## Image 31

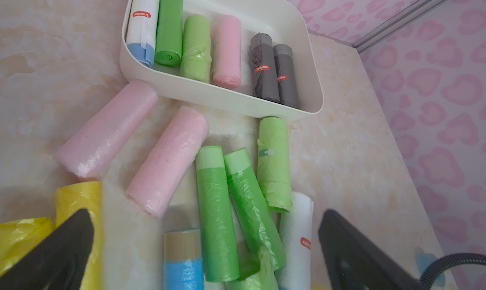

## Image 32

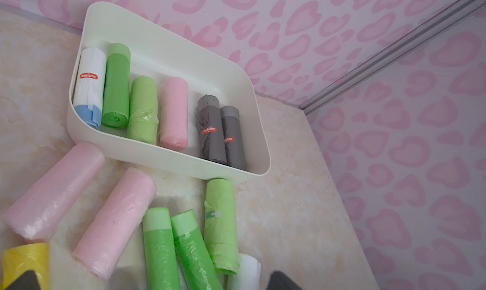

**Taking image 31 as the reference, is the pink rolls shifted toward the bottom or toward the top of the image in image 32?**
toward the bottom

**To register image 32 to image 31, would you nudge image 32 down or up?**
up

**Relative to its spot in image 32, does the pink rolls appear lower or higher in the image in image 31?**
higher

